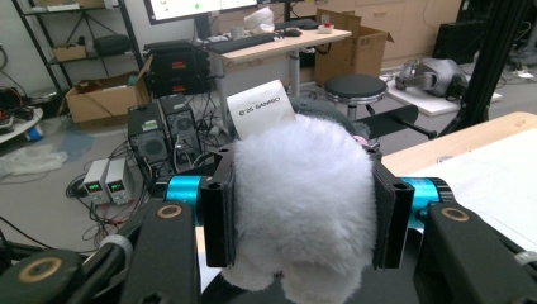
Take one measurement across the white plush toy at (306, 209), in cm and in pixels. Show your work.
Real size: about 4.2 cm
Edge pixels: (234, 203), (375, 216)
Size in pixels = sqrt((375 - 234)^2 + (216 - 203)^2) = 142 px
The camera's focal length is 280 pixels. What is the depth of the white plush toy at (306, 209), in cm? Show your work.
Depth = focal length * real size / size in pixels = 280 * 4.2 / 142 = 8.3 cm
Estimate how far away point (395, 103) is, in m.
2.244
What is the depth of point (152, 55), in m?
2.363
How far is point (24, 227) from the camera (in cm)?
135.6
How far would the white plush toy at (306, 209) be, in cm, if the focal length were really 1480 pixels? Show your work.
Depth = focal length * real size / size in pixels = 1480 * 4.2 / 142 = 43.8 cm
